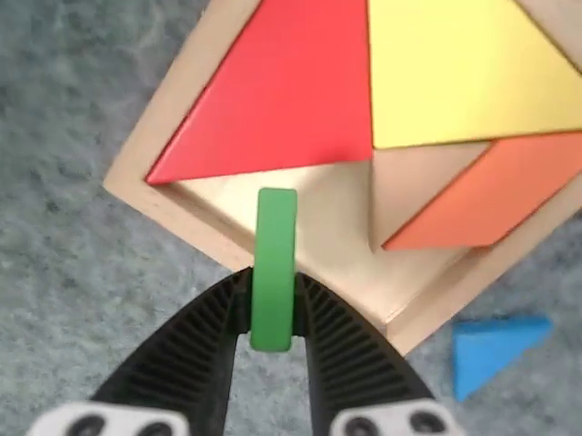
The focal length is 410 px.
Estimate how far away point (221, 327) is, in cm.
10.0
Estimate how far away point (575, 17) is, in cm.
11.4
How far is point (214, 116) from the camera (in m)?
0.128
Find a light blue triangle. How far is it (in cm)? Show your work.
Position in the image: (492, 349)
Edges: (473, 320), (507, 365)
Apparent span = sqrt((507 - 473)^2 + (365 - 320)^2) = 56 px
Actual span ≈ 2.3 cm
Depth = focal length * actual span / apparent span = 410 * 2.3 / 56 = 16.8 cm
